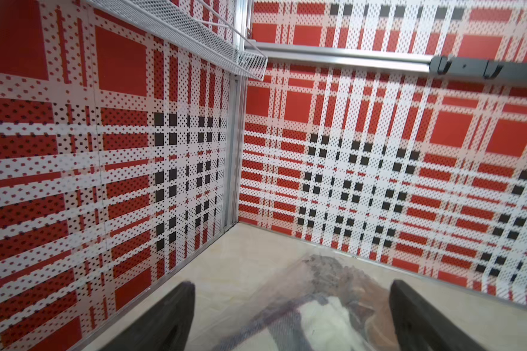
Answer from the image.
Relative to the camera, the grey-and-cream plaid scarf at pixel (326,314) sits at a depth of 10.5 in.
The sideways and vertical offset from the gripper's axis to the grey-and-cream plaid scarf at pixel (326,314) is 1.9 in right and 7.2 in down.
